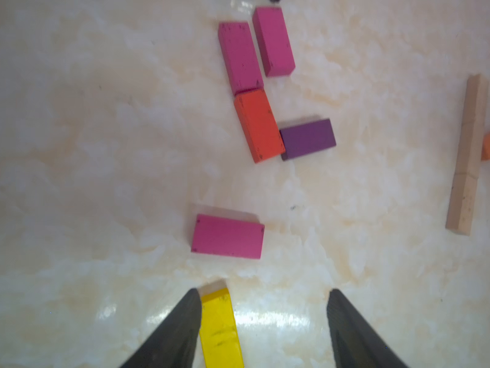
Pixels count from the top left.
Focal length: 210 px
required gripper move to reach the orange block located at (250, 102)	Left: 1.2 cm, up: 6.3 cm, forward: 14.1 cm
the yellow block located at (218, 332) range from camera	16.9 cm
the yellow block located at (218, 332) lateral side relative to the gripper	Left
